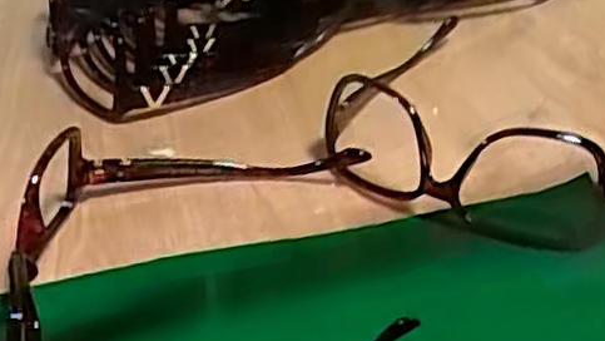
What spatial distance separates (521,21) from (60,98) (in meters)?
0.296

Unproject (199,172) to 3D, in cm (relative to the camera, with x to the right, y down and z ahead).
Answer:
(-4.9, 0.1, 40.0)

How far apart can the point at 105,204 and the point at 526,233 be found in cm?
19.2

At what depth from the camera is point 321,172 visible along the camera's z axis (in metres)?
0.399

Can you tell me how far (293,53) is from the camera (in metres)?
0.489

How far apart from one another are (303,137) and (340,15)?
0.375 feet

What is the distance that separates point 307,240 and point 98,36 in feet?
0.689

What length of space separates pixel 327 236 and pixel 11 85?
0.752 feet

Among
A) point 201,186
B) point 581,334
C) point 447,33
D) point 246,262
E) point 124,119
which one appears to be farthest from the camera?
point 447,33

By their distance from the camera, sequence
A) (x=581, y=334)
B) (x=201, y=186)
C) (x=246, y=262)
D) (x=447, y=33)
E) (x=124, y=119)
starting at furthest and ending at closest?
(x=447, y=33), (x=124, y=119), (x=201, y=186), (x=246, y=262), (x=581, y=334)

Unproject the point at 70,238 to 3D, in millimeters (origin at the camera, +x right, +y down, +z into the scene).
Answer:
(-103, 30, 373)

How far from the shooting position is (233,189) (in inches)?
15.52

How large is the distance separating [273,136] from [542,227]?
0.143 metres

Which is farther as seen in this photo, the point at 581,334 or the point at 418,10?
the point at 418,10

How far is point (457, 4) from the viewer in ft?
1.779

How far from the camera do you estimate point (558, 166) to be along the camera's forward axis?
1.302 feet

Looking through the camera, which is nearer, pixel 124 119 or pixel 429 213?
pixel 429 213

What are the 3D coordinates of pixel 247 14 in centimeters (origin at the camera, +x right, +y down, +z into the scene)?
(-3.3, -9.4, 50.5)

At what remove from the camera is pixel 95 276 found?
356 mm

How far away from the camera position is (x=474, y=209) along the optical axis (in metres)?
0.374

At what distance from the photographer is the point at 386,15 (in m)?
0.540

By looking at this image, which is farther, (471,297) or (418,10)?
(418,10)

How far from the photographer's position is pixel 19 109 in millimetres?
494
